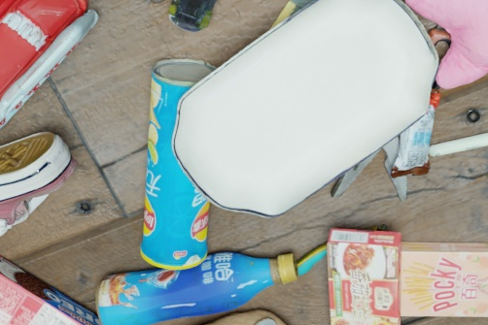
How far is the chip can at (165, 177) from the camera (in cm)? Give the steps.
Edges: (185, 59), (173, 269)
Real span parallel to the image plane ≈ 21.7 cm
Span in the image = √((185 - 173)² + (269 - 59)²) = 210 px
Focal length ≈ 890 px
Depth = focal length × real span / span in the image = 890 × 21.7 / 210 = 92.0 cm
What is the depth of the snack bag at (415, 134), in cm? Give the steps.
Edges: (433, 88), (413, 175)
Real span parallel to the image plane ≈ 9.2 cm
Span in the image = √((433 - 413)² + (175 - 88)²) = 89 px
Depth = focal length × real span / span in the image = 890 × 9.2 / 89 = 92.0 cm
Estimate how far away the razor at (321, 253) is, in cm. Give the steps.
Edges: (296, 272), (384, 224)
Real span parallel to the image plane ≈ 11.0 cm
Span in the image = √((384 - 296)² + (272 - 224)²) = 100 px
Depth = focal length × real span / span in the image = 890 × 11.0 / 100 = 97.9 cm
